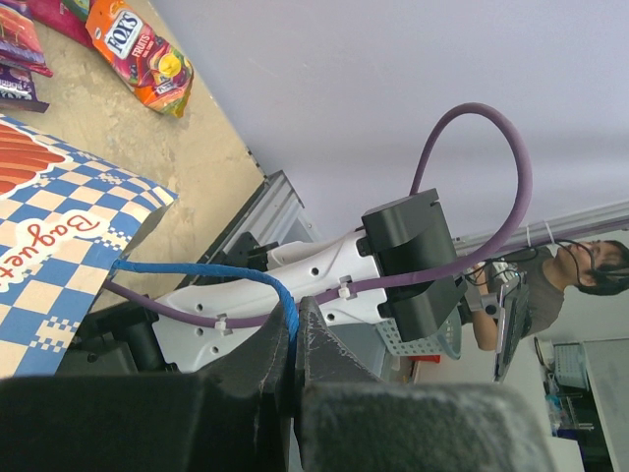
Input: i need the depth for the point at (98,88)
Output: 0.514 m
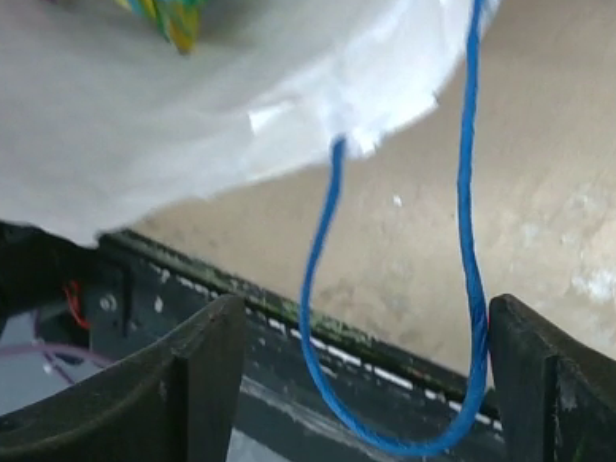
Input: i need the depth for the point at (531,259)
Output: 0.334 m
